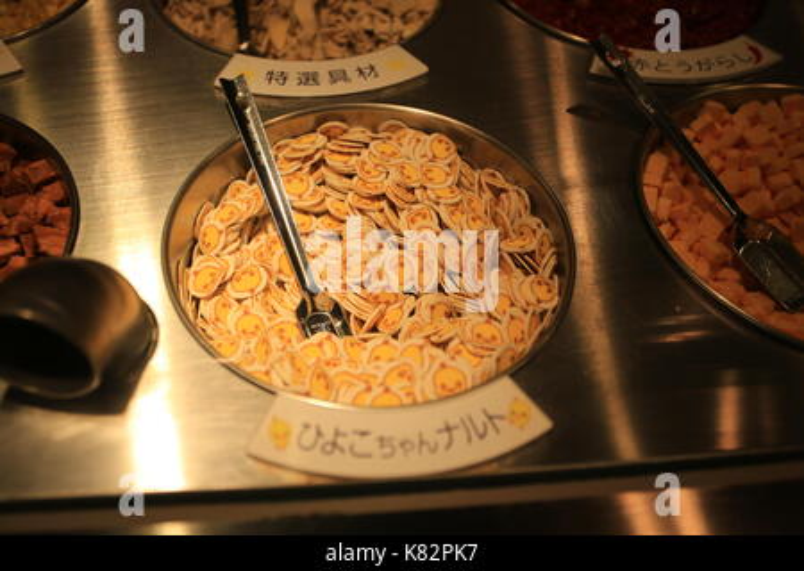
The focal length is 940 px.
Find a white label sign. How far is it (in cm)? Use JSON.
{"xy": [399, 434], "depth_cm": 47.6}
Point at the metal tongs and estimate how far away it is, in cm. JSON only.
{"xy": [281, 213], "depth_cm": 54.6}
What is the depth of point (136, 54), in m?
0.65
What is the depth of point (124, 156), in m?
0.59
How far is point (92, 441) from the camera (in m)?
0.48
